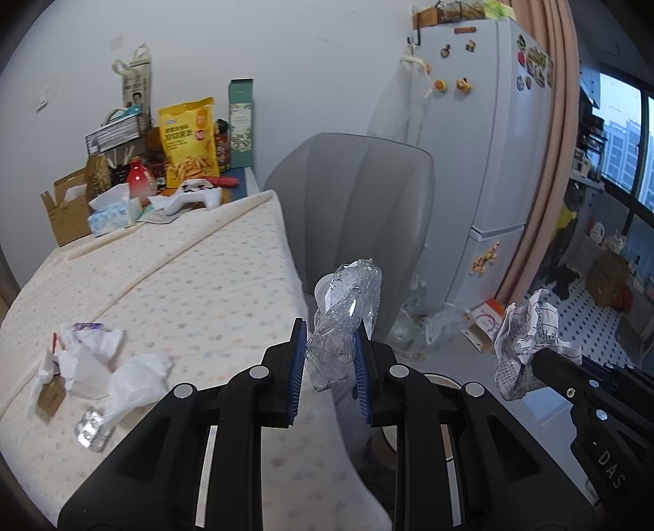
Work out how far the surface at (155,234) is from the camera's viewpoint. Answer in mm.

450 mm

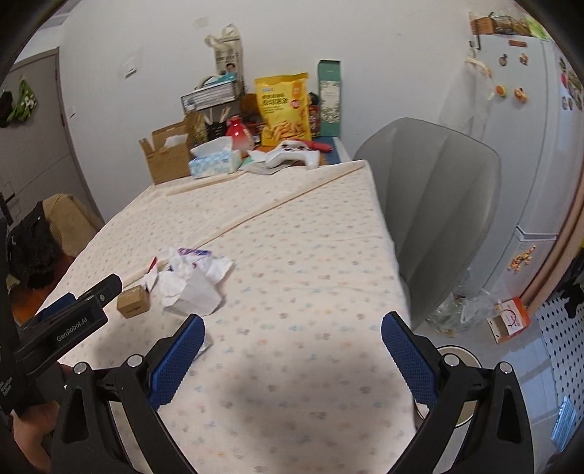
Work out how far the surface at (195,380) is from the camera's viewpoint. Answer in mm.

194 mm

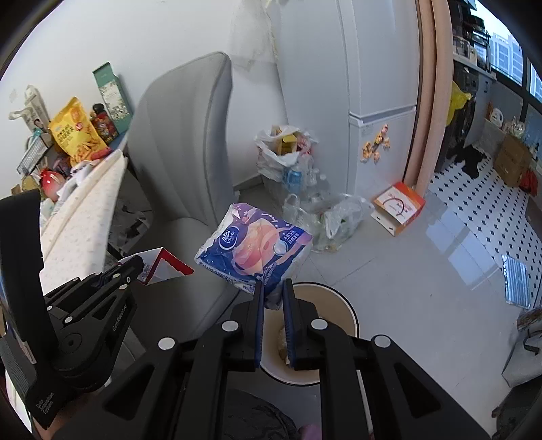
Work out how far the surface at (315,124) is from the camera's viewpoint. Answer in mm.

849 mm

